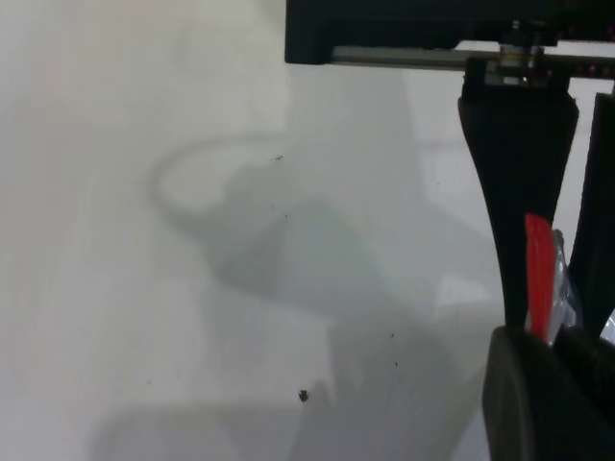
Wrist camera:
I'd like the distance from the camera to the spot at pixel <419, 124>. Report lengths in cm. 31.9 cm
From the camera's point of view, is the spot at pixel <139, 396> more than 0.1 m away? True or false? true
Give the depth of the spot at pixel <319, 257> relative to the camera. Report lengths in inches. 11.0 in
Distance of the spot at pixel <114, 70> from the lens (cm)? 29.4 cm
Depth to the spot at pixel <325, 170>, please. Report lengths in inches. 11.7 in
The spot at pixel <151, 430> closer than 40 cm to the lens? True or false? true
